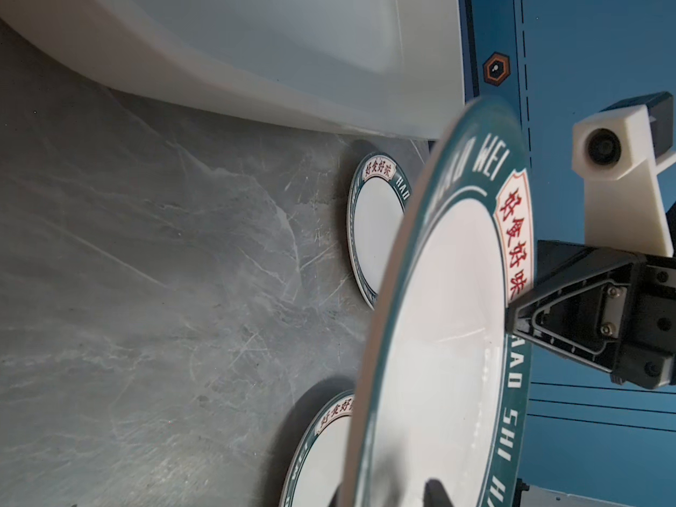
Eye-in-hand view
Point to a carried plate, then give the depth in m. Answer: 435,369, 0.124 meters
